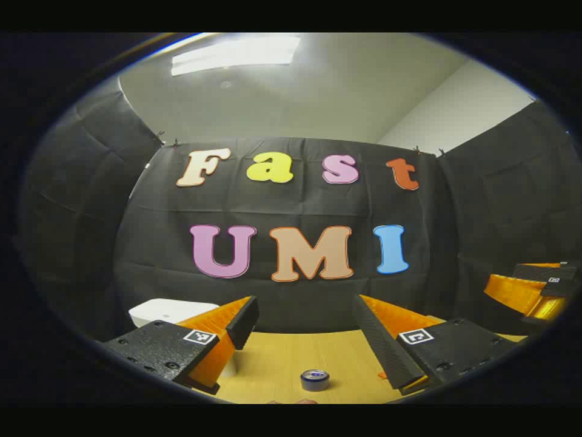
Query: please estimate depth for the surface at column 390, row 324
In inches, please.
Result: 3.2 in
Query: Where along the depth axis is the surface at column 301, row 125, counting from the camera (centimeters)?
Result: 198.8 cm
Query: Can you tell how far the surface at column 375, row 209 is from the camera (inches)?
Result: 32.1 in
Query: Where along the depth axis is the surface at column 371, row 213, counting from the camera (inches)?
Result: 31.9 in
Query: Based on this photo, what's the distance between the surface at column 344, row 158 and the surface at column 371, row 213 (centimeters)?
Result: 36.8 cm
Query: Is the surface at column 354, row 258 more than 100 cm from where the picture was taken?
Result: no
